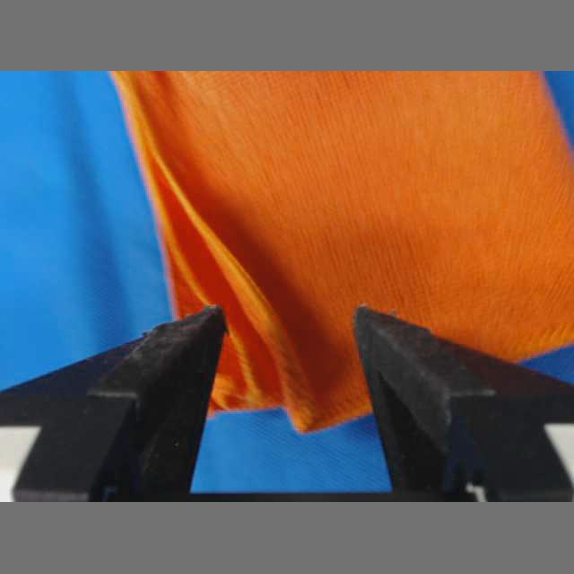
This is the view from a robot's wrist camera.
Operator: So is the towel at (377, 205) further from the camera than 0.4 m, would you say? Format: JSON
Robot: {"value": false}
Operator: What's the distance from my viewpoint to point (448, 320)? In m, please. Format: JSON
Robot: {"value_m": 0.195}
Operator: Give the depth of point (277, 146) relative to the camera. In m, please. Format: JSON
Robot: {"value_m": 0.217}
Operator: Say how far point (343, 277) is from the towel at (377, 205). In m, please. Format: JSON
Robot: {"value_m": 0.028}
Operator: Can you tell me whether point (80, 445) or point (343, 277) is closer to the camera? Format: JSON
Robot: {"value": "point (80, 445)"}
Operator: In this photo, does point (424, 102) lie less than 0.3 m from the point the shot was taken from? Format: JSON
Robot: {"value": true}
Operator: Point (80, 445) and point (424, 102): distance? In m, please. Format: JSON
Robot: {"value_m": 0.178}
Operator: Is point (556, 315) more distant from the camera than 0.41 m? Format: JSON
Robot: {"value": false}
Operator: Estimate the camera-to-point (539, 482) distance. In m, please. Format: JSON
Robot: {"value_m": 0.068}
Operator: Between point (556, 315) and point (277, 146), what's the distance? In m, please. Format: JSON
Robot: {"value_m": 0.113}
